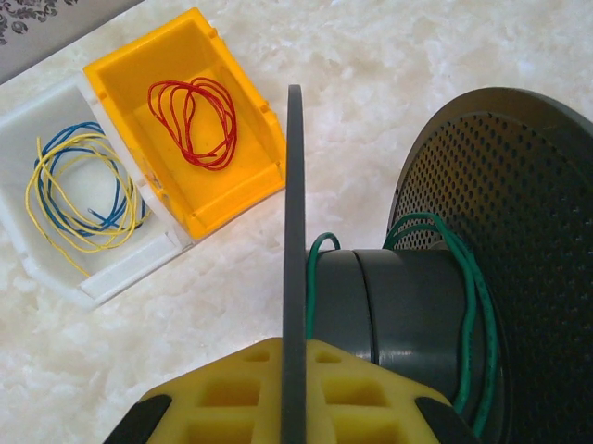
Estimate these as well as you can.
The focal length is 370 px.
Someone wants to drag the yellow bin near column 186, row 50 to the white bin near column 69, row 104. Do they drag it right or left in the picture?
left
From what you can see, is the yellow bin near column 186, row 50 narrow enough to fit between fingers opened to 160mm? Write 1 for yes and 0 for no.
1
